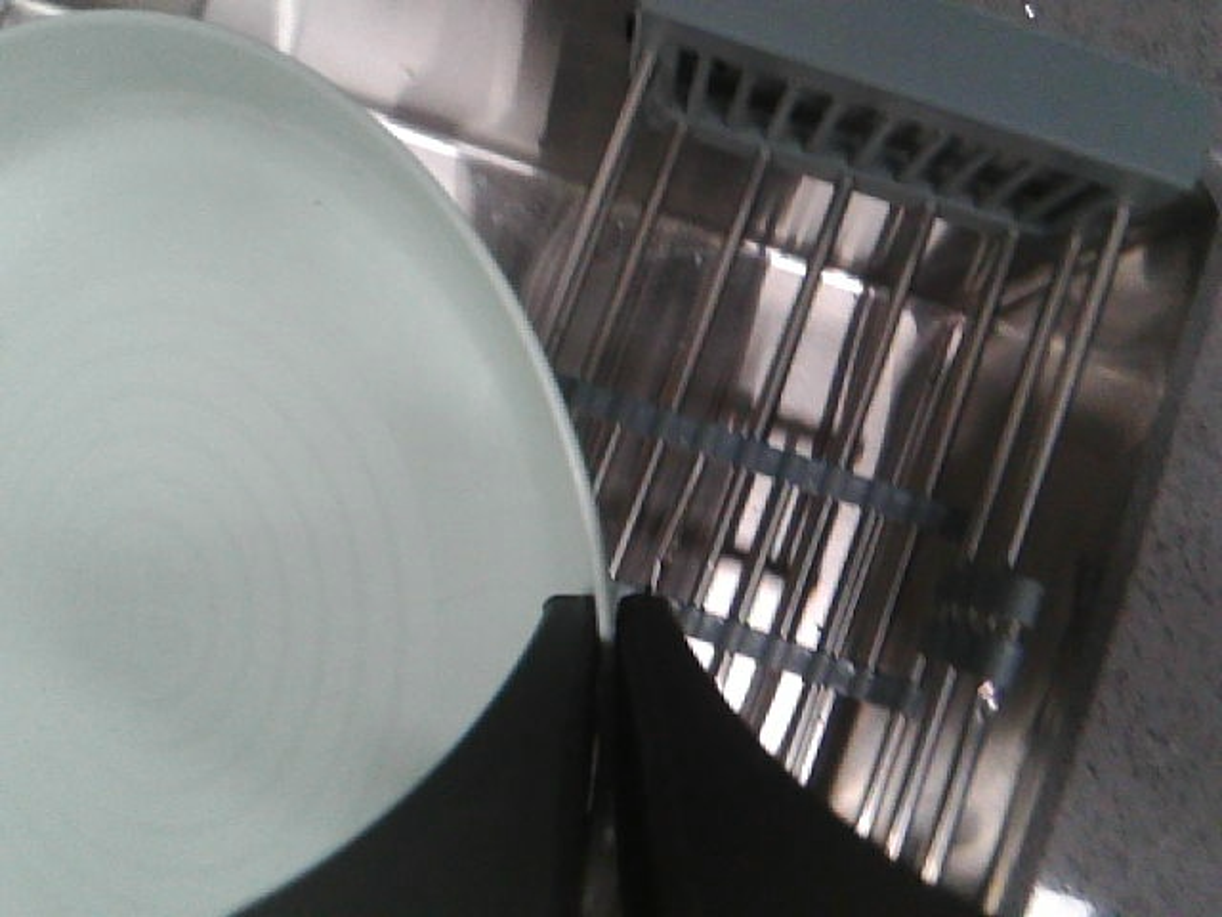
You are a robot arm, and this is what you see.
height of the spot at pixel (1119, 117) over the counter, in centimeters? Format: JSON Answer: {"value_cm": 0.0}
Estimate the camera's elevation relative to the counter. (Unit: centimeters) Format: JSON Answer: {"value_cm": 30.0}
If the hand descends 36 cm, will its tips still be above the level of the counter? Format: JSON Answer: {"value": false}
